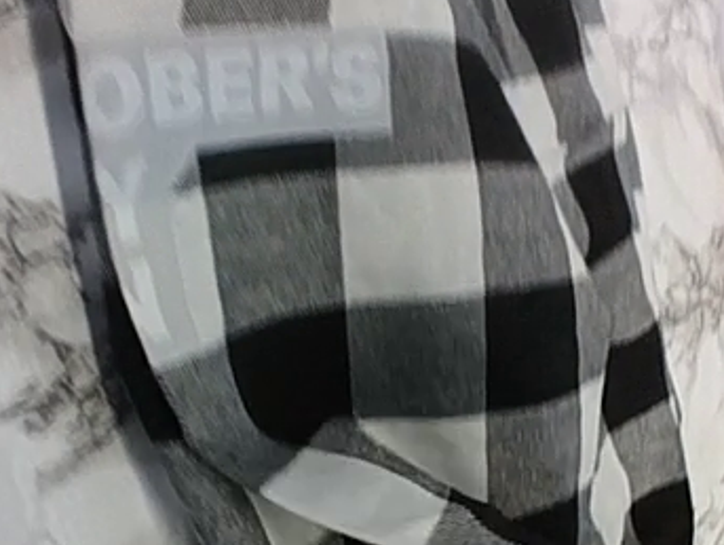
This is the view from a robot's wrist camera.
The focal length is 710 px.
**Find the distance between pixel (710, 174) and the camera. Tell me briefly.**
From where the picture was taken, pixel (710, 174) is about 39.5 cm away.

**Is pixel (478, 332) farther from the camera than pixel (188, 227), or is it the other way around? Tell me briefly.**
When pixel (478, 332) and pixel (188, 227) are compared by camera distance, the farther is pixel (478, 332).

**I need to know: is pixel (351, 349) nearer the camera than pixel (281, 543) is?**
No

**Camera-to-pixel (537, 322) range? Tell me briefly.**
Along the camera's viewing axis, pixel (537, 322) is 20.1 cm out.

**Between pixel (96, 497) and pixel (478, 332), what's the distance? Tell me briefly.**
In the real scene, pixel (96, 497) and pixel (478, 332) are separated by 10.9 cm, point to point.

